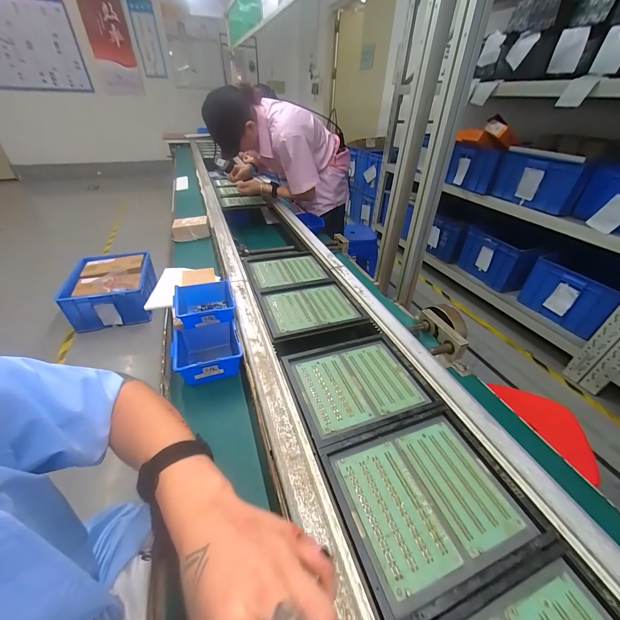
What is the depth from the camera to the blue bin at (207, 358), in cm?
56.3
